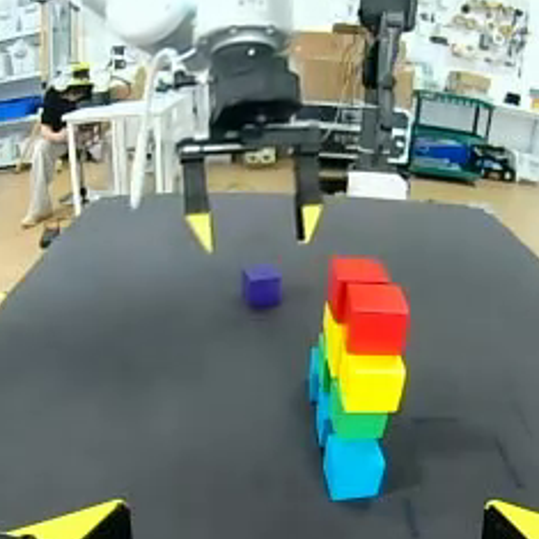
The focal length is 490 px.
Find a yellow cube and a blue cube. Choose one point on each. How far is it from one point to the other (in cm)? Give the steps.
Yellow cube: at (372, 379), depth: about 26.0 cm
Blue cube: at (352, 459), depth: about 27.8 cm
Difference across the image: about 5.0 cm
Depth difference = 27.8 - 26.0 = 1.8 cm
Straight-line distance = sqrt(difference across the image^2 + depth difference^2) = sqrt(5.0^2 + 1.8^2) = 5.3 cm
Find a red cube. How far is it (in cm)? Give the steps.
Location: (379, 315)
Edges: (377, 285), (377, 354)
Size in pixels = 354 - 285 = 69 px
True size: about 3.8 cm
Distance = focal length * true size / size in pixels = 490 * 3.8 / 69 = 27.0 cm
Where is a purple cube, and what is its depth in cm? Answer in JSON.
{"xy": [260, 280], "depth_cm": 46.2}
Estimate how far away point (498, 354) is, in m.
0.44
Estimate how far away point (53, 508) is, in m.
0.26
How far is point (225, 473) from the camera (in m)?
0.30
